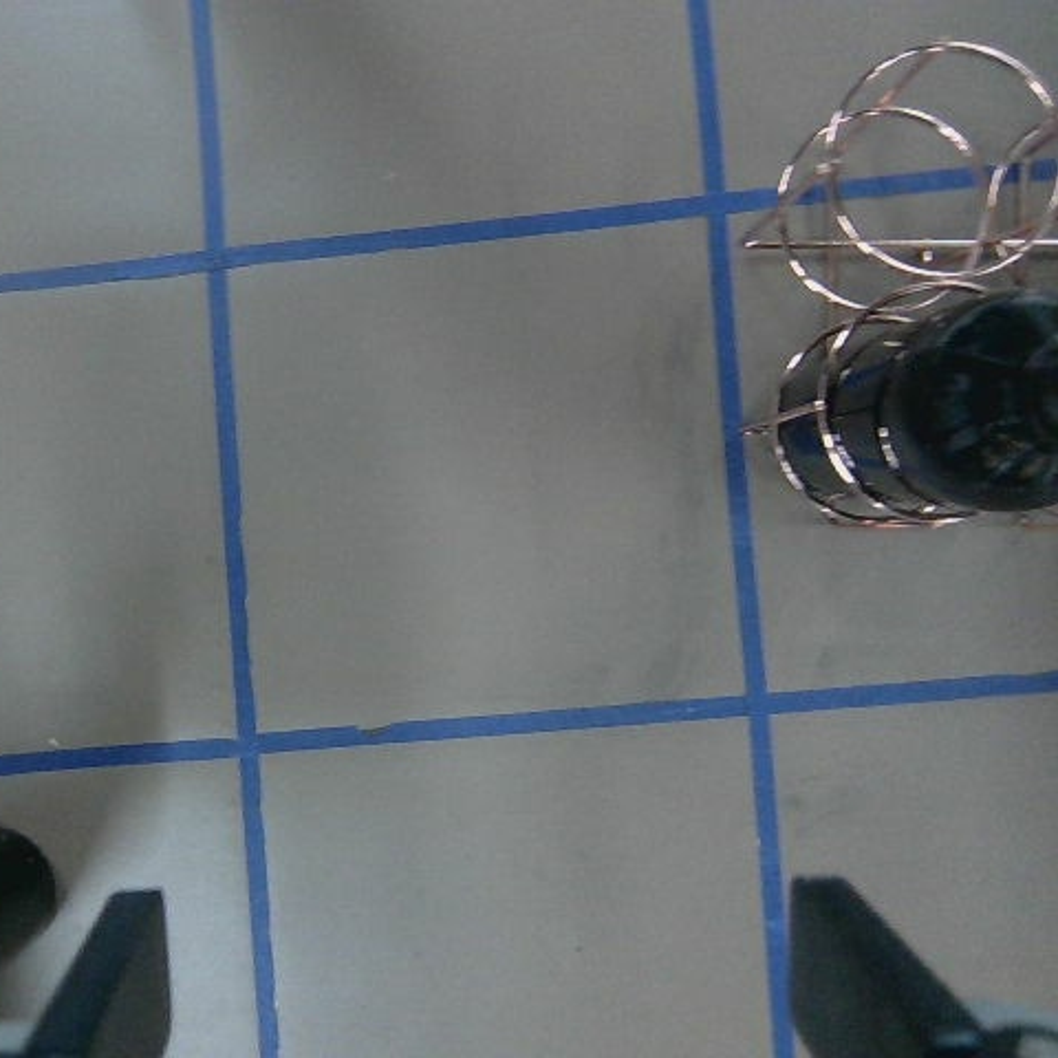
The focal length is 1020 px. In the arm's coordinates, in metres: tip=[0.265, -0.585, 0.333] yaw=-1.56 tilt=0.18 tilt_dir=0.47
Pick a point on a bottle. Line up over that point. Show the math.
Bottle: at (975, 395)
Spot straight below the gripper: (480, 699)
Offset right in the picture ~ 0.152 m
Offset up in the picture ~ 0.107 m
Picture right, in the arm's axes = (cos(yaw), sin(yaw)) = (cos(-1.56), sin(-1.56)) = (0.011, -1.000)
Picture up, in the arm's axes = (-sin(yaw), cos(yaw)) = (1.000, 0.011)
Move = offset right * picture right + offset up * picture up = 0.152 * (0.011, -1.000) + 0.107 * (1.000, 0.011) = (0.109, -0.151) m
Target = tip + move = (0.265, -0.585) + (0.109, -0.151) = (0.374, -0.736) m
Distance to move = sqrt(0.109**2 + (-0.151)**2) = 0.186 m
Lined up before the move (within 0.02 m)? 0.186 >= 0.02, so no
